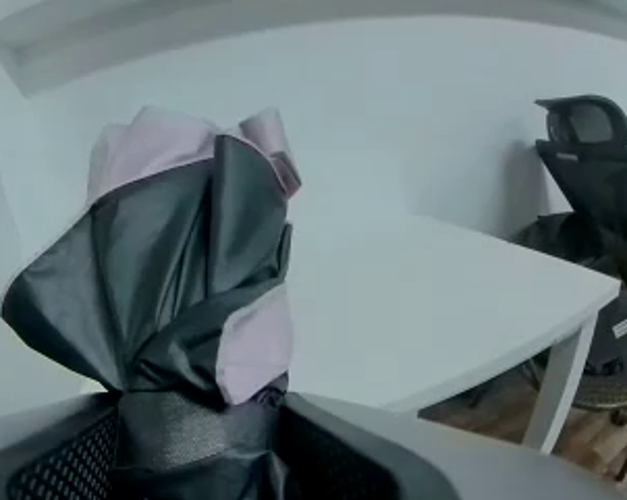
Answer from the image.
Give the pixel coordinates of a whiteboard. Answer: I can't find the whiteboard in this picture.
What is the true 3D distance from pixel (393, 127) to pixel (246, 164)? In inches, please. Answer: As the crow flies, pixel (393, 127) to pixel (246, 164) is 33.9 inches.
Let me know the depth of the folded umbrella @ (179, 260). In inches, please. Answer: In this image, the depth of the folded umbrella @ (179, 260) is roughly 3.6 inches.
